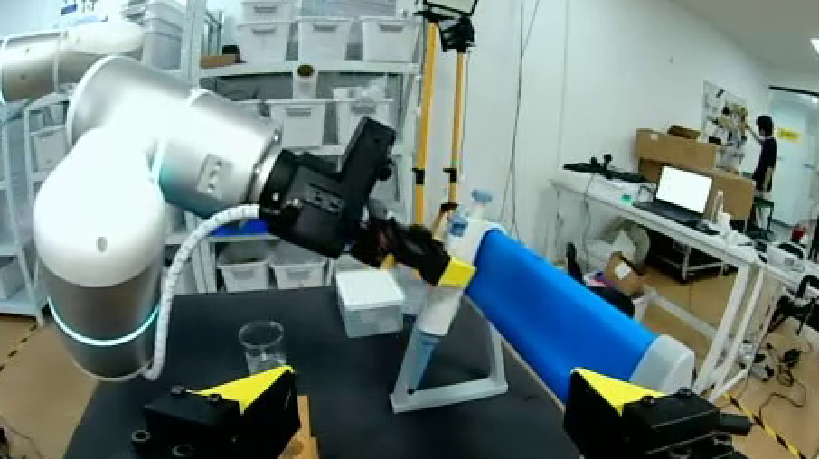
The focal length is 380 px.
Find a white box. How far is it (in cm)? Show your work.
Pixel: (373, 297)
Edge pixels: (338, 306), (404, 296)
Span in the image = √((404 - 338)² + (306 - 296)²) = 67 px
True span ≈ 11.3 cm
Depth = focal length × true span / span in the image = 380 × 11.3 / 67 = 64.1 cm
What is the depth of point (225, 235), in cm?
170.8
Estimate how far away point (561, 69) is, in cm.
257.5
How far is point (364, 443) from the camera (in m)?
0.410
